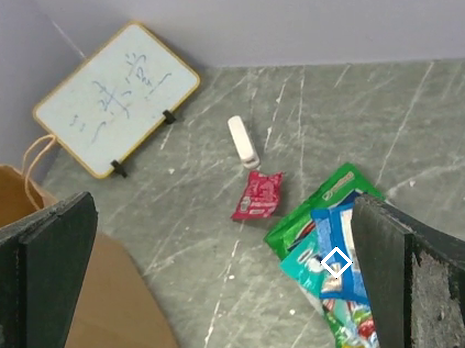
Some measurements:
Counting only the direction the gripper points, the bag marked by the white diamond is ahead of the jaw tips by 14 cm.
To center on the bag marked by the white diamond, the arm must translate right.
